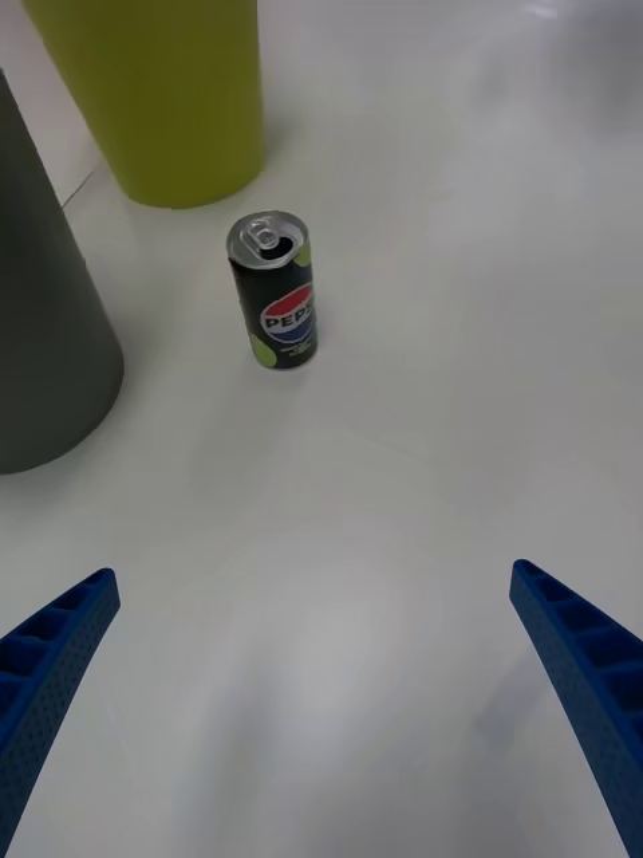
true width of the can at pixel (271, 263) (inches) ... 1.9
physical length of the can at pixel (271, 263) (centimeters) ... 11.1
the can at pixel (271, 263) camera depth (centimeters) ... 32.0
